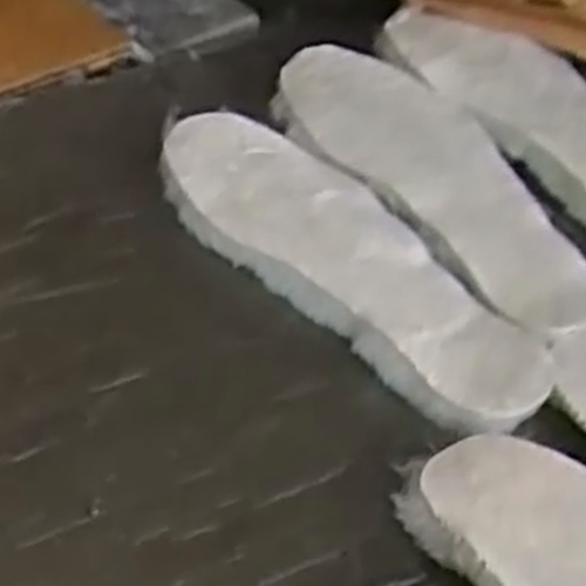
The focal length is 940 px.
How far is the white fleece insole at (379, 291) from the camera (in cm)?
49.1
